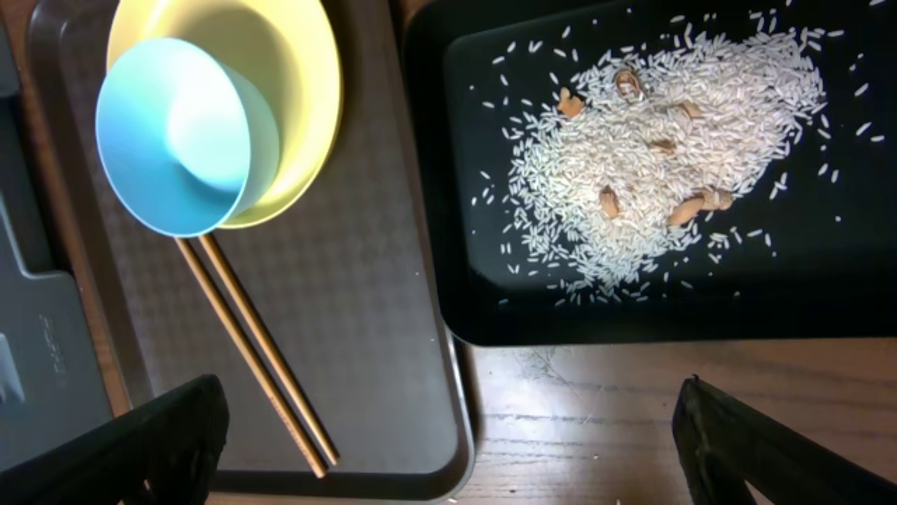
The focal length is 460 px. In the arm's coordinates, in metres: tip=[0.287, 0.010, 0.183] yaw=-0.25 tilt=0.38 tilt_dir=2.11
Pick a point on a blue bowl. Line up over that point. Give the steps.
Blue bowl: pixel (177, 133)
Where the gripper would land: (532, 257)
Gap right in the image ~ -0.254 m
Gap up in the image ~ 0.079 m
Image right, in the arm's axes = (cos(yaw), sin(yaw)) = (cos(-0.25), sin(-0.25)) = (0.969, -0.247)
Image up, in the arm's axes = (-sin(yaw), cos(yaw)) = (0.247, 0.969)
Move = gap right * image right + gap up * image up = -0.254 * (0.969, -0.247) + 0.079 * (0.247, 0.969) = (-0.227, 0.139) m
New position = tip + move = (0.287, 0.010) + (-0.227, 0.139) = (0.060, 0.149) m
Distance to move = sqrt((-0.227)**2 + 0.139**2) = 0.266 m
Lined up to begin with (within 0.02 m)? 0.266 >= 0.02, so no
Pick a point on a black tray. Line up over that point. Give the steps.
Black tray: pixel (463, 281)
Where the gripper would land: (532, 257)
Gap right in the image ~ -0.042 m
Gap up in the image ~ -0.017 m
Image right, in the arm's axes = (cos(yaw), sin(yaw)) = (cos(-0.25), sin(-0.25)) = (0.969, -0.247)
Image up, in the arm's axes = (-sin(yaw), cos(yaw)) = (0.247, 0.969)
Move = gap right * image right + gap up * image up = -0.042 * (0.969, -0.247) + (-0.017) * (0.247, 0.969) = (-0.045, -0.006) m
New position = tip + move = (0.287, 0.010) + (-0.045, -0.006) = (0.242, 0.004) m
Distance to move = sqrt((-0.045)**2 + (-0.006)**2) = 0.045 m
Lined up to begin with (within 0.02 m)? 0.045 >= 0.02, so no
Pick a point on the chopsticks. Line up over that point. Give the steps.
Chopsticks: pixel (268, 352)
Where the gripper would land: (532, 257)
Gap right in the image ~ -0.195 m
Gap up in the image ~ -0.085 m
Image right, in the arm's axes = (cos(yaw), sin(yaw)) = (cos(-0.25), sin(-0.25)) = (0.969, -0.247)
Image up, in the arm's axes = (-sin(yaw), cos(yaw)) = (0.247, 0.969)
Move = gap right * image right + gap up * image up = -0.195 * (0.969, -0.247) + (-0.085) * (0.247, 0.969) = (-0.210, -0.034) m
New position = tip + move = (0.287, 0.010) + (-0.210, -0.034) = (0.077, -0.024) m
Distance to move = sqrt((-0.210)**2 + (-0.034)**2) = 0.213 m
Lined up to begin with (within 0.02 m)? 0.213 >= 0.02, so no
